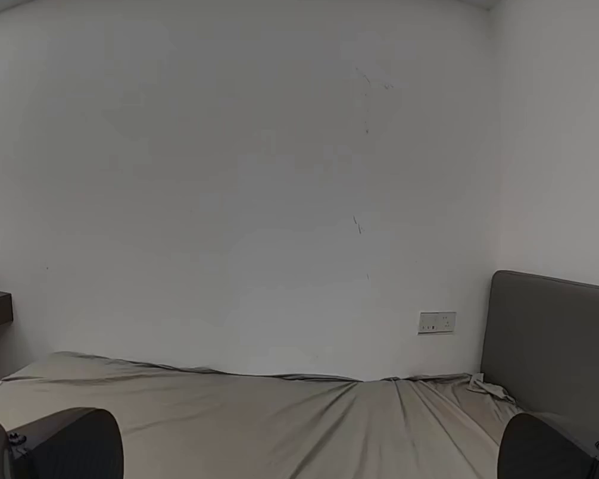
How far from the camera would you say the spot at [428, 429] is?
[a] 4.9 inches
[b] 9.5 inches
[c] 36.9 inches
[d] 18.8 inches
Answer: c
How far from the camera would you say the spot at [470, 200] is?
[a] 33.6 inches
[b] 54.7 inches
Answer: b
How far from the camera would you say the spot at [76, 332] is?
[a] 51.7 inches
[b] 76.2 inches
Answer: a
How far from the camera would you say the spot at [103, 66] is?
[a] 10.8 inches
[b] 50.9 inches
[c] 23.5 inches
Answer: b
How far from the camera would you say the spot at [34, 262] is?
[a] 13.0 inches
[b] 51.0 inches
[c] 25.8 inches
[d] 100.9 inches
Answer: b
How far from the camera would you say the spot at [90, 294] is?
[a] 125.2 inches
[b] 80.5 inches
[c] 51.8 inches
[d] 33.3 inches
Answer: c
